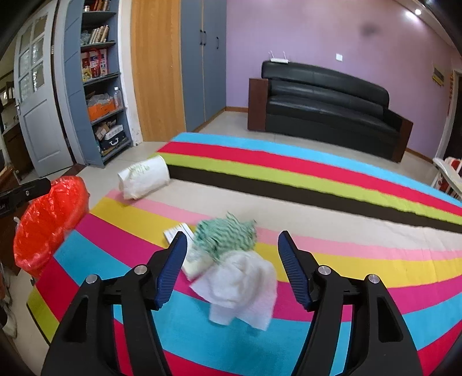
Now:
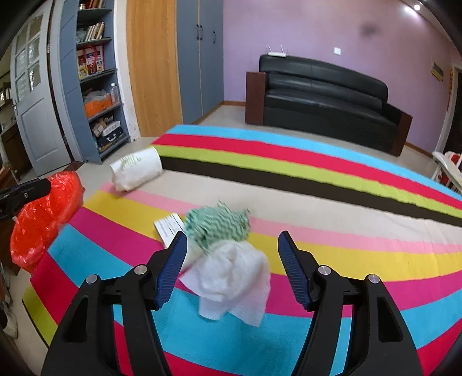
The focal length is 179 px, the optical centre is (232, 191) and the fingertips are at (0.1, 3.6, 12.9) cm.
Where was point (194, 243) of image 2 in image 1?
[205, 253]
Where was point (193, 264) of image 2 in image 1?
[203, 272]
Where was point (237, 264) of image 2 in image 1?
[247, 274]
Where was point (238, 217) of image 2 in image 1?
[245, 228]
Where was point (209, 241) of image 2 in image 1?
[220, 251]
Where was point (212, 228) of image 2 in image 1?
[222, 239]
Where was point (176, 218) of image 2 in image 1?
[185, 228]
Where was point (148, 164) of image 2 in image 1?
[156, 173]
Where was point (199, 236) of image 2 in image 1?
[211, 247]
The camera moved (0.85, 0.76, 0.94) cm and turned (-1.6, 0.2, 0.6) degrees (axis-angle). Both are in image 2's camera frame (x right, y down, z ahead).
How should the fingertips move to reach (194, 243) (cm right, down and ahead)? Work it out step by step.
In image 1: (205, 253)
Lens distortion: too large to triangulate
Depth by eye ≈ 14.7 cm
Right of the camera ≈ -3.3 cm
Down from the camera ≈ 4.5 cm
From the fingertips = (right, down, depth) − fingertips = (-3.3, 4.5, 14.7) − (0.1, 3.6, 12.9) = (-3.4, 0.9, 1.8) cm
Is that point where the fingertips would close? no
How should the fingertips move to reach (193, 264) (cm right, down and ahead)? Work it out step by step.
In image 1: (203, 272)
Lens distortion: too large to triangulate
Depth by eye ≈ 14.6 cm
Right of the camera ≈ -3.5 cm
Down from the camera ≈ 6.5 cm
From the fingertips = (right, down, depth) − fingertips = (-3.5, 6.5, 14.6) − (0.1, 3.6, 12.9) = (-3.6, 2.9, 1.7) cm
Is that point where the fingertips would close? no
